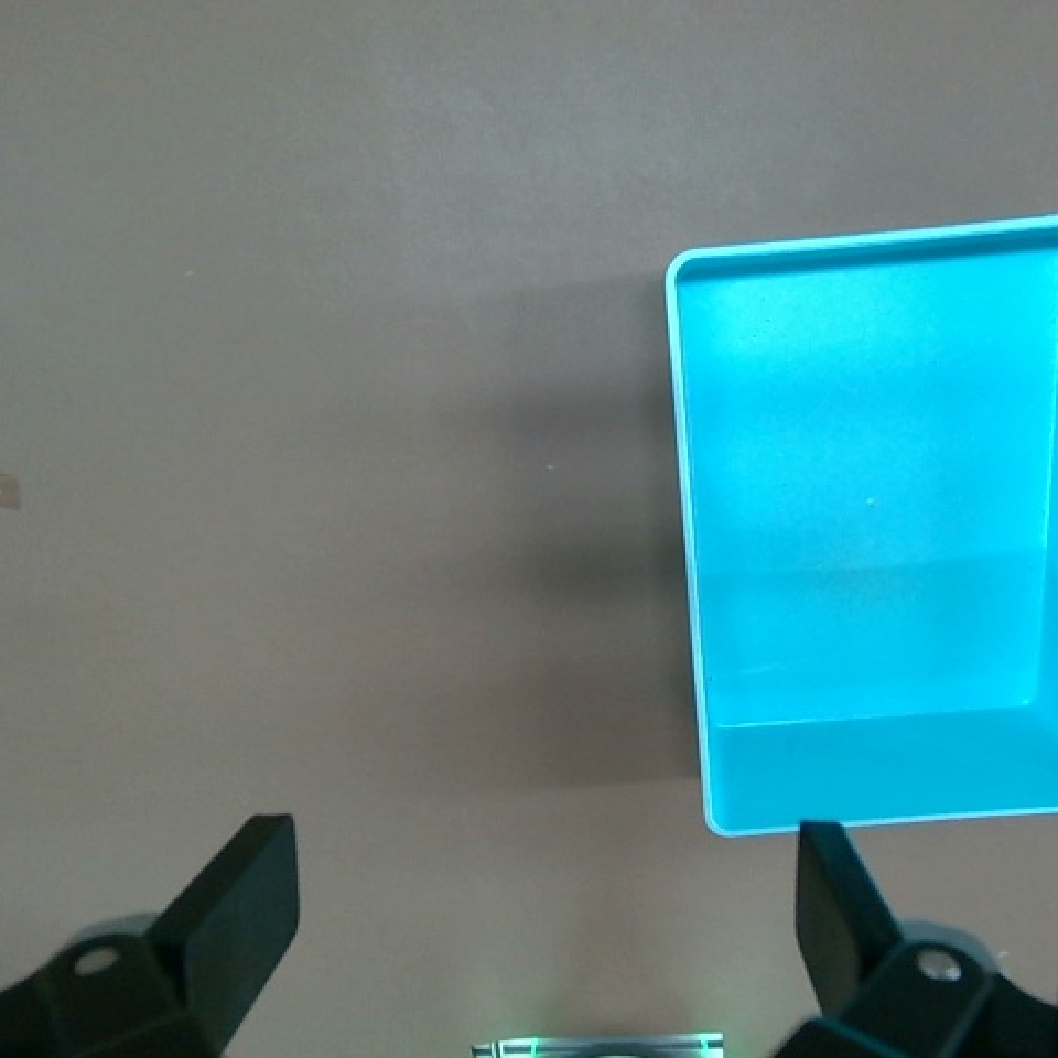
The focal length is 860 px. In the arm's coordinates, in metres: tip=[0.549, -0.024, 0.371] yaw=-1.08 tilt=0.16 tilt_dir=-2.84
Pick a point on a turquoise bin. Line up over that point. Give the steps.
Turquoise bin: at (926, 417)
Going straight down, the gripper lands at: (605, 462)
Offset right in the picture ≈ 0.193 m
Offset up in the picture ≈ 0.026 m
Picture right, in the arm's axes = (cos(yaw), sin(yaw)) = (cos(-1.08), sin(-1.08)) = (0.471, -0.882)
Picture up, in the arm's axes = (-sin(yaw), cos(yaw)) = (0.882, 0.471)
Move = offset right × picture right + offset up × picture up = 0.193 × (0.471, -0.882) + 0.026 × (0.882, 0.471) = (0.114, -0.158) m
Goal = tip + move = (0.549, -0.024) + (0.114, -0.158) = (0.663, -0.182) m
Distance to move = √(0.114² + (-0.158)²) = 0.195 m
Lined up before moving (within 0.02 m)? 0.195 ≥ 0.02, so no
